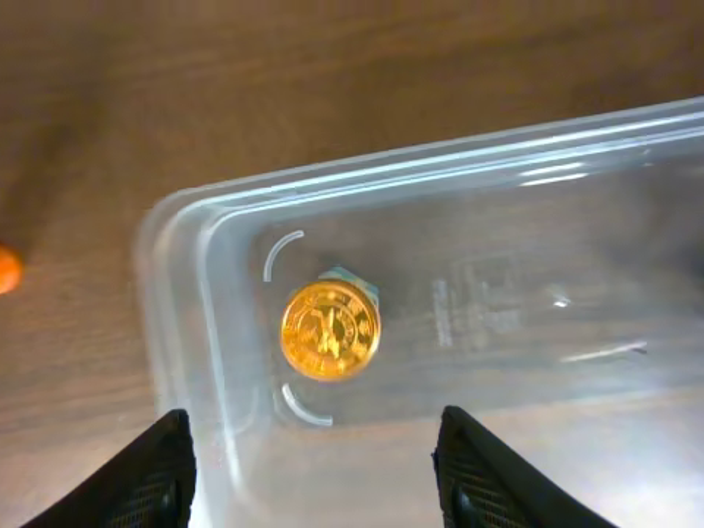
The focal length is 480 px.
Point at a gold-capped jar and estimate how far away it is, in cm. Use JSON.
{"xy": [329, 329], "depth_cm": 18.8}
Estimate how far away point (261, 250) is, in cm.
24.8
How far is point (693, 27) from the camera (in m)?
0.223
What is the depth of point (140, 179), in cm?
25.3
